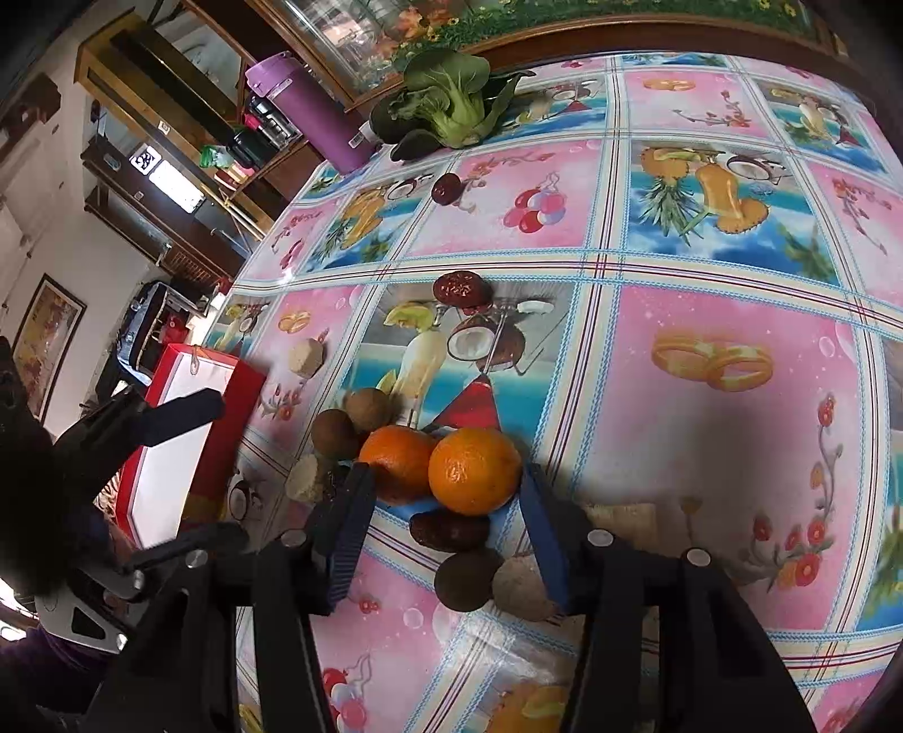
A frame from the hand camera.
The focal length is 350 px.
- Wider than 20 millimetres? I mean the round orange tangerine.
- Yep
- How far does the camera sit from the round orange tangerine in millimeters? Reply in plain English.
- About 108 millimetres.
